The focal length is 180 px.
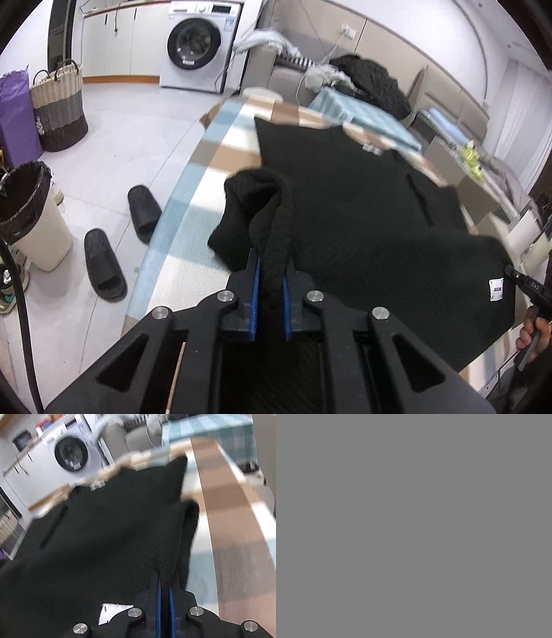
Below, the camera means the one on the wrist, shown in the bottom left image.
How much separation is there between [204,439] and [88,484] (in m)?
0.415

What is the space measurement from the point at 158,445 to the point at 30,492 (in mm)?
2434

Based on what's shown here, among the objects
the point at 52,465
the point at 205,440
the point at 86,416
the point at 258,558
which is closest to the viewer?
the point at 258,558

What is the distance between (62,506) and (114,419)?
5.175ft

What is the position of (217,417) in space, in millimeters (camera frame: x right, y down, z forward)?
(600, -890, 1104)

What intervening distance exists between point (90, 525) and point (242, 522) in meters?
0.263

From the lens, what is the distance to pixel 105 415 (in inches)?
65.21

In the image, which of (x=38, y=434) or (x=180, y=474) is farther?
(x=38, y=434)

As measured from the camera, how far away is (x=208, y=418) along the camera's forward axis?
1.158 metres

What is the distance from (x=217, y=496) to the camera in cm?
26.1

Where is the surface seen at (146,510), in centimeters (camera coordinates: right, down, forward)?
(1.4, -2.4, 28.3)

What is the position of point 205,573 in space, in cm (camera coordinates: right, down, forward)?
(7.4, 5.3, 17.8)

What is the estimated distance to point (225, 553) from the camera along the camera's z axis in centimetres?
18.3

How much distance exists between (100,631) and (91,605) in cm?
14.0

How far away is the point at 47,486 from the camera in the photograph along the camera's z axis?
103.03 inches

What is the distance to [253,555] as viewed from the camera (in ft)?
0.534

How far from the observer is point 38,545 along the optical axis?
1.278ft

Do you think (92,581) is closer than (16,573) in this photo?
Yes

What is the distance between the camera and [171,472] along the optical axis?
1.129 feet

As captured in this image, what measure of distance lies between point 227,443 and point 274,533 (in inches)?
39.42

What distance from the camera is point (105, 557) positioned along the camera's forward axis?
0.787 ft

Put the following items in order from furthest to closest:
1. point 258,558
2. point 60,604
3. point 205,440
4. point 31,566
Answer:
1. point 205,440
2. point 31,566
3. point 60,604
4. point 258,558

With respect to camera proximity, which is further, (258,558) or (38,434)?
(38,434)
